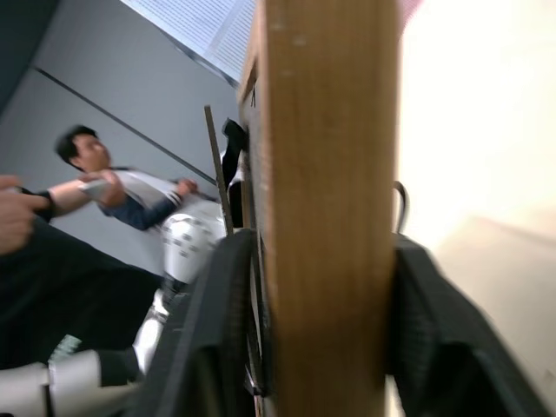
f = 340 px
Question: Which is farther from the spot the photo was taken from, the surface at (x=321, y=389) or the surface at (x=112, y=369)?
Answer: the surface at (x=112, y=369)

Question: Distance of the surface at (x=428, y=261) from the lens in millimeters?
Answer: 71 mm

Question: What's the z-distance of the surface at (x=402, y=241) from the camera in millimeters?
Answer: 78 mm

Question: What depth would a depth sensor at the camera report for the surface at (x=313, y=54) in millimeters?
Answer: 60 mm

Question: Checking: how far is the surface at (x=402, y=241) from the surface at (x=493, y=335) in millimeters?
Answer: 25 mm

